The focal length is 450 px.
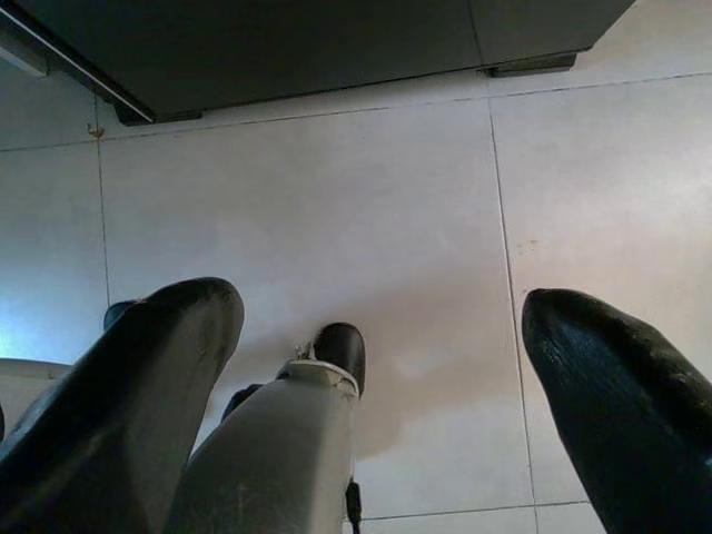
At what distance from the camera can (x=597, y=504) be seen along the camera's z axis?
0.076 m

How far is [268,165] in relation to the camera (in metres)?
0.628

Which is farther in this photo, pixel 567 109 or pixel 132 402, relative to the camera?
pixel 567 109

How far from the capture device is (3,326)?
0.652 metres

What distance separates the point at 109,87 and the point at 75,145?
18.6cm

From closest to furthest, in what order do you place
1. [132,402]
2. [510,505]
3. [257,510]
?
1. [132,402]
2. [257,510]
3. [510,505]

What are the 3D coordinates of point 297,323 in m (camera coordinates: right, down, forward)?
(-0.081, 0.085, 0.619)

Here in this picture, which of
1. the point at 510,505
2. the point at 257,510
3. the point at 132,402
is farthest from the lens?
the point at 510,505

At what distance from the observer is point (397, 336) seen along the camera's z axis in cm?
60.9

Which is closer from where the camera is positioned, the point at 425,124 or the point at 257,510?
the point at 257,510

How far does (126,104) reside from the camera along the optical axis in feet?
1.882

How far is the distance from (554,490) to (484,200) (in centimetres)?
39.3

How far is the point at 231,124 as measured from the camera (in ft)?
2.079

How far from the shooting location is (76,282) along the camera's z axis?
0.640 metres

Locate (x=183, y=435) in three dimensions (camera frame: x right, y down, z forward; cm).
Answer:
(-2.9, 2.9, 7.6)

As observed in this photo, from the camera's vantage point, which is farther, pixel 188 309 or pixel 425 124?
pixel 425 124

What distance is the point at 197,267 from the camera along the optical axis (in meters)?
0.629

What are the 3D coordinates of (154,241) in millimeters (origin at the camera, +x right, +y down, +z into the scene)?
(-285, -27, 633)

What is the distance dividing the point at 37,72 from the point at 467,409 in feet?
2.545

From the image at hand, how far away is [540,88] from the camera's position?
605 mm

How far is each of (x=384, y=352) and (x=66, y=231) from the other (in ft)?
1.590

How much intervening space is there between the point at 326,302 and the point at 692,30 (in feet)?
1.959

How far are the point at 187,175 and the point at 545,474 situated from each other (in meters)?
0.633
